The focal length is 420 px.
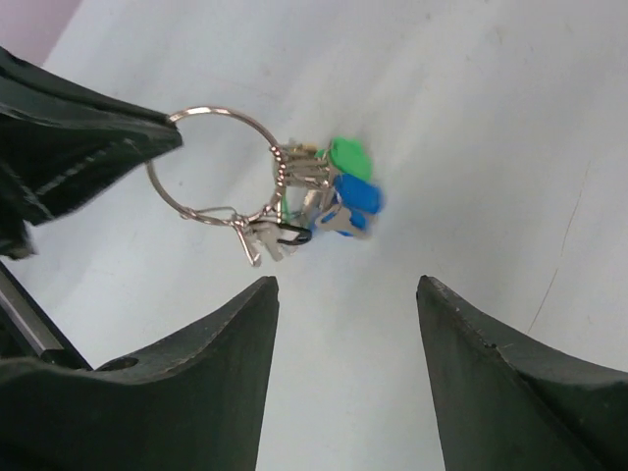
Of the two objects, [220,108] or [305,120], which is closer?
[305,120]

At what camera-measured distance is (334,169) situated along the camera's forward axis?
0.294 metres

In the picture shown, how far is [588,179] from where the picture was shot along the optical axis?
0.262 metres

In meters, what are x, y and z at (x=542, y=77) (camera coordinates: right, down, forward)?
(0.165, -0.115, 0.292)

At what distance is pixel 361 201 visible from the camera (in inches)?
11.98

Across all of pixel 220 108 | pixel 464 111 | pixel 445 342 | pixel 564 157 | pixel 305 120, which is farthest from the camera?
pixel 220 108

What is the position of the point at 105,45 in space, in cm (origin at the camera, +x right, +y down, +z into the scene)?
(-25.7, -23.5, 54.3)

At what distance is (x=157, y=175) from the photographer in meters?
0.445

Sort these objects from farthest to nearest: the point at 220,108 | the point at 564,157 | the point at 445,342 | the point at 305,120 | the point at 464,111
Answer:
1. the point at 220,108
2. the point at 305,120
3. the point at 464,111
4. the point at 564,157
5. the point at 445,342

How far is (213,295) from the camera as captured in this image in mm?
375

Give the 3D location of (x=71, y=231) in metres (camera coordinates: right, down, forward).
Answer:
(-0.265, -0.005, 0.483)

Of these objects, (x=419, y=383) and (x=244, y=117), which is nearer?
(x=419, y=383)

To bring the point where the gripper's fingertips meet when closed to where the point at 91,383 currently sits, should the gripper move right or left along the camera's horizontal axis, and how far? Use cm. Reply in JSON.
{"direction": "left", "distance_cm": 3.5}

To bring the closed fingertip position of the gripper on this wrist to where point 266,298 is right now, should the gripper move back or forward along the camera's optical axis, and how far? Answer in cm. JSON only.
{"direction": "back", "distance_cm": 2.0}

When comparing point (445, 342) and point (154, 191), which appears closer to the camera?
point (445, 342)

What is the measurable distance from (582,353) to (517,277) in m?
0.059

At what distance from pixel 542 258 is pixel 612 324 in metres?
0.055

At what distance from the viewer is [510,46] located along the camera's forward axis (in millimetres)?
308

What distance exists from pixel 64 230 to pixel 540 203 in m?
0.480

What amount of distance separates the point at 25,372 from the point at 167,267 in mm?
384

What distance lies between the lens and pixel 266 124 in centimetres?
39.5

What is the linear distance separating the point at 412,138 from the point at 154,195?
0.869ft

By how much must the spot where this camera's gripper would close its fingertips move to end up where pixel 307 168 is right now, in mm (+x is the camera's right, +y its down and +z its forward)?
(-16, -64, 142)

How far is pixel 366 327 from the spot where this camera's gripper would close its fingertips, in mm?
167

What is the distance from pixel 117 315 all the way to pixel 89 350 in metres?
0.046

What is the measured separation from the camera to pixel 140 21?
524mm

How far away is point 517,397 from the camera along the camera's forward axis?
0.197 ft
